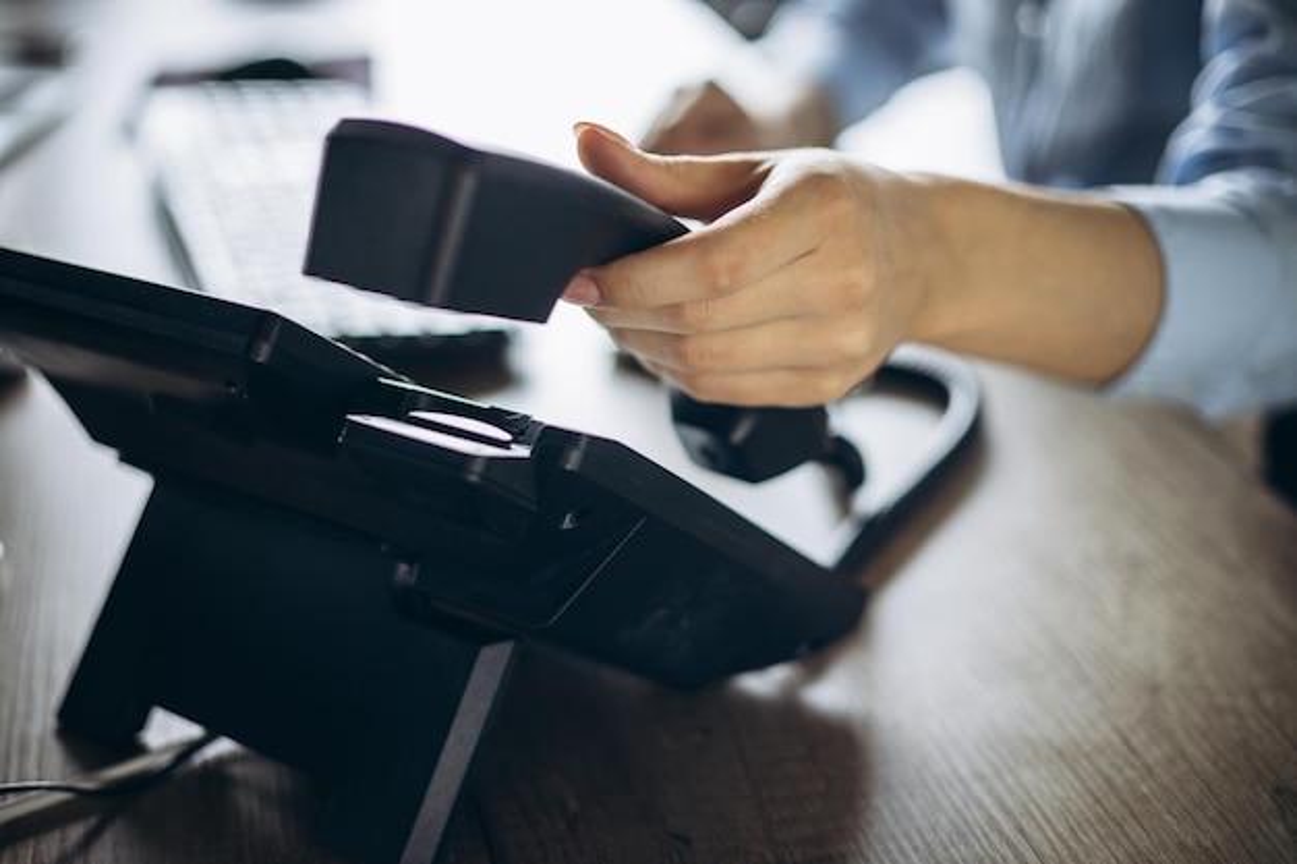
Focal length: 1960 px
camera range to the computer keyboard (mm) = 1016
